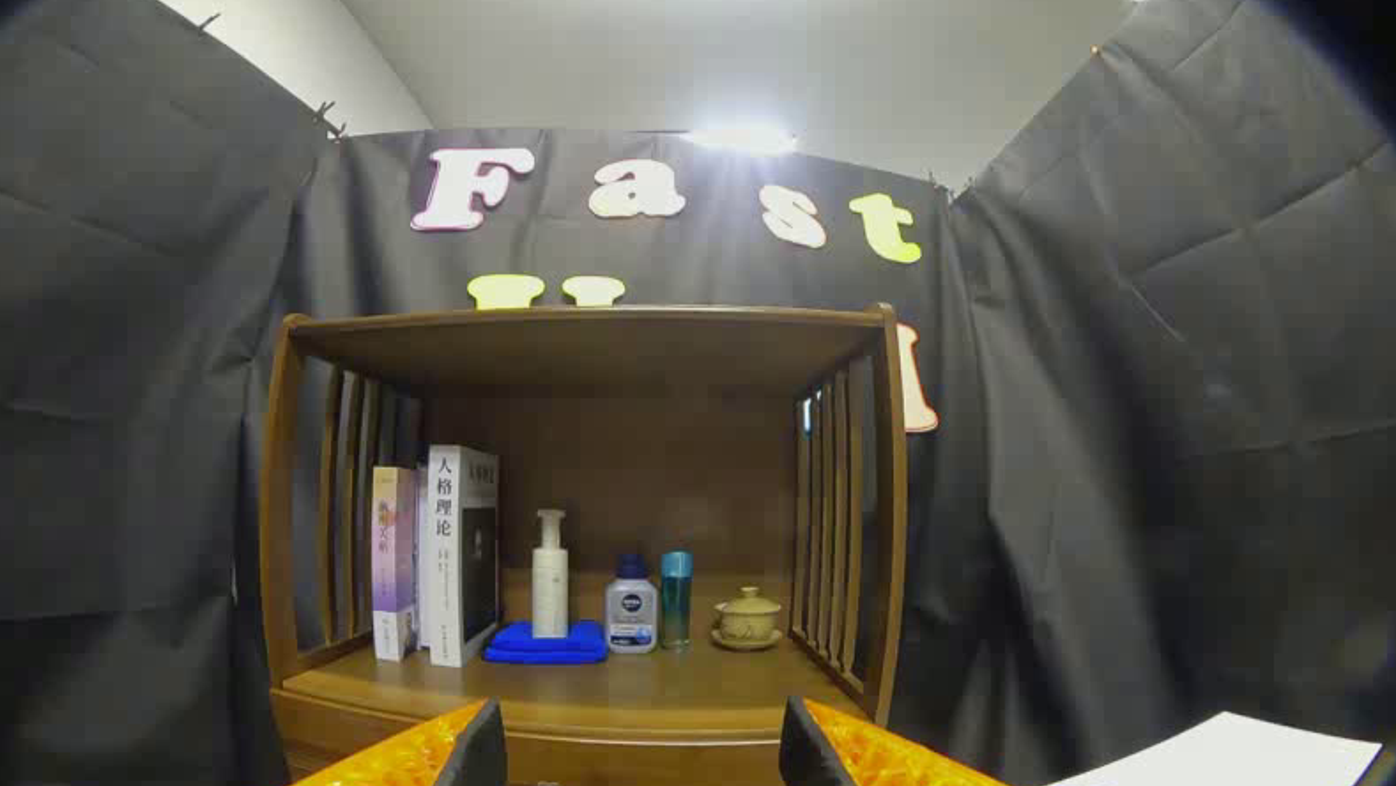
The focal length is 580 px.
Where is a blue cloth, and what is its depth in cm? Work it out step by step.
Location: (515, 647)
Endpoints: (490, 641), (604, 641)
Size in pixels = 604 - 490 = 114 px
Actual size ~ 13.0 cm
Depth = focal length * actual size / size in pixels = 580 * 13.0 / 114 = 66.1 cm
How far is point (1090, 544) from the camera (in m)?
0.847
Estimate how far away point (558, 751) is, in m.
0.416
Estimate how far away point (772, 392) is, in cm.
74.0
